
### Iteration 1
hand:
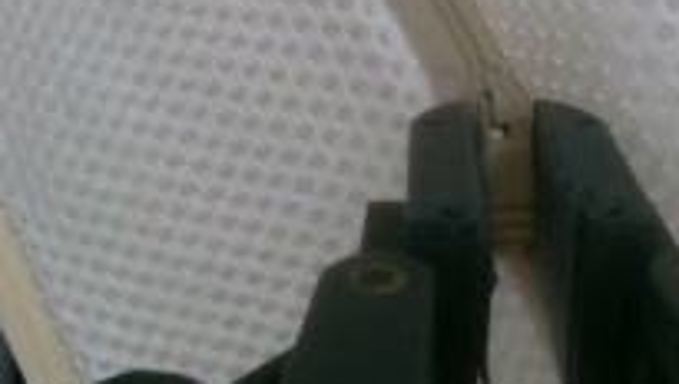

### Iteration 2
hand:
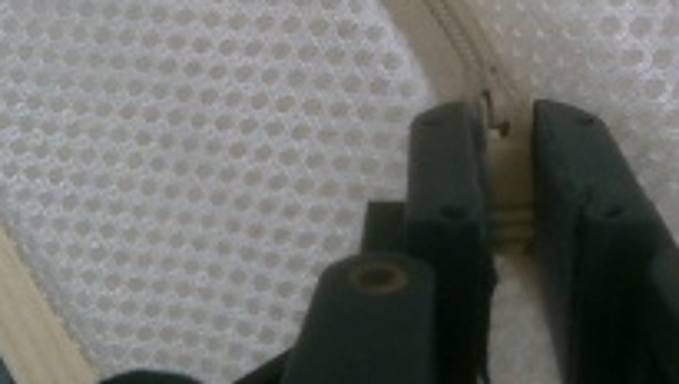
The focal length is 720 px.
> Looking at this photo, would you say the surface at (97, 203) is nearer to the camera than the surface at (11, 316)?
yes
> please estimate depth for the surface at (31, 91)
13.3 centimetres
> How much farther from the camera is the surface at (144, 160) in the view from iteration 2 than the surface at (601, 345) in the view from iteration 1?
3.3 centimetres
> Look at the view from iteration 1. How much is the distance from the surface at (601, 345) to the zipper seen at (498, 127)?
3.2 centimetres
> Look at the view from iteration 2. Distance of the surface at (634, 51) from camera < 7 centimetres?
no
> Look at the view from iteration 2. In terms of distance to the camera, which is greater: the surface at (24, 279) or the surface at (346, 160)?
the surface at (24, 279)
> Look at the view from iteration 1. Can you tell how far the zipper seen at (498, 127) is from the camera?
9.5 centimetres
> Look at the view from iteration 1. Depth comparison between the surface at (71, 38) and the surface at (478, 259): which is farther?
the surface at (71, 38)
